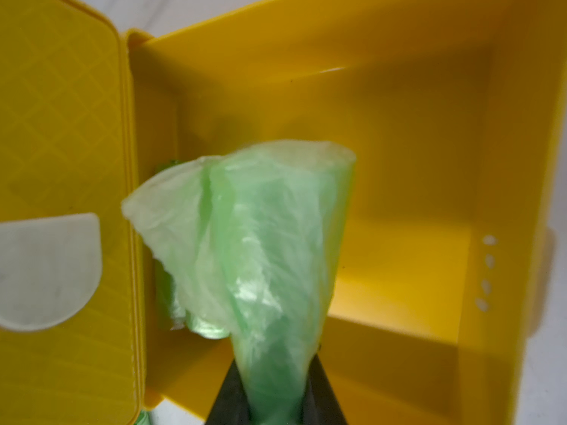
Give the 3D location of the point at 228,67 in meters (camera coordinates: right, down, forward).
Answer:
(-0.032, -0.078, 0.147)

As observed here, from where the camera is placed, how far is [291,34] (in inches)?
4.54

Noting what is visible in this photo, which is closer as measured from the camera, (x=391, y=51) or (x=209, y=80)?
(x=391, y=51)

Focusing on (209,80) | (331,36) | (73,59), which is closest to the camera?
(73,59)

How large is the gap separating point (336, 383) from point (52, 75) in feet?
0.661

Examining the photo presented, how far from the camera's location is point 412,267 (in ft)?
0.448

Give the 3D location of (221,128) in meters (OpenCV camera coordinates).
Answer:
(-0.046, -0.056, 0.182)

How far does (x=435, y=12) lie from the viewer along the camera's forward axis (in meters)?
0.103

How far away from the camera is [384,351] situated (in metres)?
0.147

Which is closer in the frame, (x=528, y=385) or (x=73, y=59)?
(x=73, y=59)

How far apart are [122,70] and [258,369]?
0.419 ft

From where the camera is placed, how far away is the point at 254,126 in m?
0.171

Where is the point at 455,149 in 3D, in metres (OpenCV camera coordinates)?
(0.081, -0.028, 0.124)

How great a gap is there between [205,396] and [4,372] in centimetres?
9.4

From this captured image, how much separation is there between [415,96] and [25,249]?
0.173 m

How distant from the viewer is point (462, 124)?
0.121 m

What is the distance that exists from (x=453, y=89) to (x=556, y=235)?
0.240ft

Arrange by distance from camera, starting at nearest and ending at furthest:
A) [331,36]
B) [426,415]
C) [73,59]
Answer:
[73,59], [331,36], [426,415]

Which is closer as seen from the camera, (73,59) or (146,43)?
(73,59)

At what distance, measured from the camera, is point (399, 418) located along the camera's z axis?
0.136 m

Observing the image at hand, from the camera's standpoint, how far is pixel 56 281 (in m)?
0.092

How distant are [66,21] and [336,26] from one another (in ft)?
0.346

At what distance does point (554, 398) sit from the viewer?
116mm
